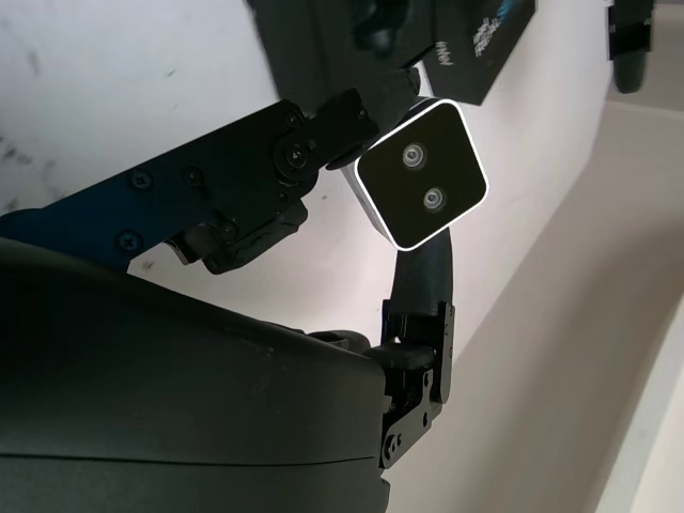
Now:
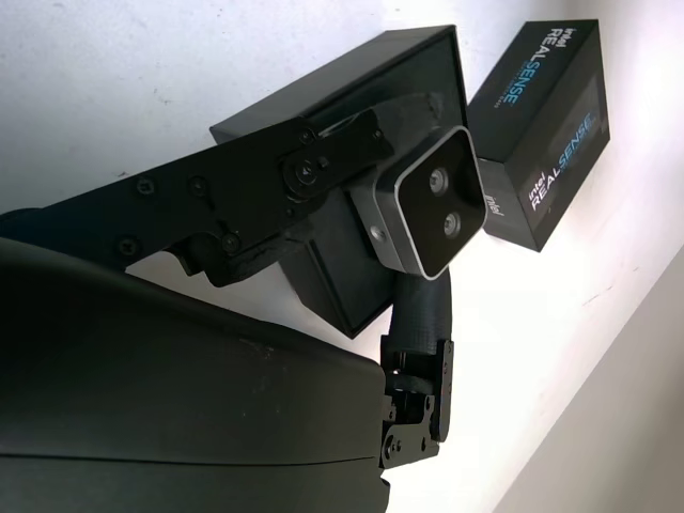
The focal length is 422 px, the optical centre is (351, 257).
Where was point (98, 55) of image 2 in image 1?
out of view
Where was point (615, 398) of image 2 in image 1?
[501, 250]
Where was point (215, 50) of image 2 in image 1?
out of view
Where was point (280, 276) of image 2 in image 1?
[256, 38]
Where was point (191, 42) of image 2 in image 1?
out of view
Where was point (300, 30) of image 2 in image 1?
out of view
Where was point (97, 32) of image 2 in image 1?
out of view
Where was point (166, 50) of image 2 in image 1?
out of view
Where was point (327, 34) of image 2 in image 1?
out of view
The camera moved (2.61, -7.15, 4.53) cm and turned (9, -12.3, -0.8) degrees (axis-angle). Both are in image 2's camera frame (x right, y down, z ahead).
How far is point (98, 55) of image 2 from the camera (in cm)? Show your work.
In image 1: out of view, so can't triangulate
Depth: about 10.6 cm
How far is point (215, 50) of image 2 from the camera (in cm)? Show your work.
In image 1: out of view, so can't triangulate
Depth: about 12.2 cm
